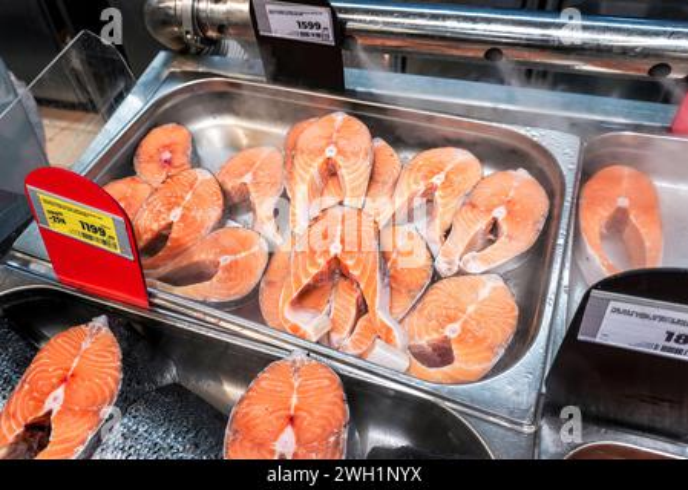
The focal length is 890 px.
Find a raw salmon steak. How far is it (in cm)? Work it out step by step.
Location: (347, 258)
Endpoints: (321, 215), (402, 349)
Apparent size = sqrt((402 - 321)^2 + (349 - 215)^2) = 157 px
Real size ≈ 16.2 cm
Distance = focal length * real size / apparent size = 890 * 16.2 / 157 = 91.8 cm
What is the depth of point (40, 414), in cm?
80.7
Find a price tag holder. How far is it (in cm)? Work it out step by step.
Location: (86, 236)
Endpoints: (37, 170), (141, 307)
Apparent size = sqrt((141 - 37)^2 + (307 - 170)^2) = 172 px
Real size ≈ 15.8 cm
Distance = focal length * real size / apparent size = 890 * 15.8 / 172 = 81.8 cm
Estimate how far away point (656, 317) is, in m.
0.691
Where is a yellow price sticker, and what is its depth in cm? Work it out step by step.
Location: (80, 222)
Endpoints: (36, 196), (118, 241)
Apparent size = sqrt((118 - 36)^2 + (241 - 196)^2) = 94 px
Real size ≈ 8.6 cm
Distance = focal length * real size / apparent size = 890 * 8.6 / 94 = 81.4 cm
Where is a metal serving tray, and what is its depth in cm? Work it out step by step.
Location: (408, 133)
Endpoints: (146, 106), (555, 294)
Apparent size = sqrt((555 - 146)^2 + (294 - 106)^2) = 450 px
Real size ≈ 52.0 cm
Distance = focal length * real size / apparent size = 890 * 52.0 / 450 = 102.8 cm
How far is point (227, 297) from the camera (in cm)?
92.3
